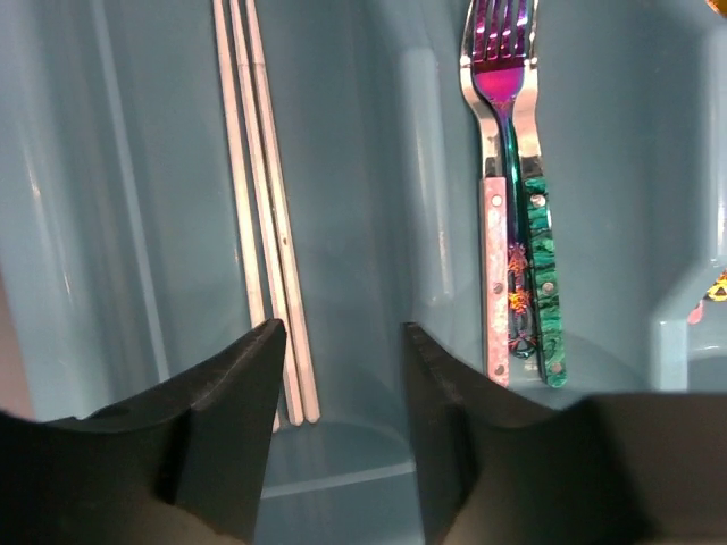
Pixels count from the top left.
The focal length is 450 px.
From the camera's point of view, which is nearer: the surface at column 353, row 19 or the surface at column 616, row 239?
the surface at column 353, row 19
Which of the two, the surface at column 35, row 271 or the surface at column 310, row 263, is further from the camera?
the surface at column 310, row 263
Estimate the distance between the camera and the surface at column 507, row 372. (in meters) No need to be exact.
0.24 metres
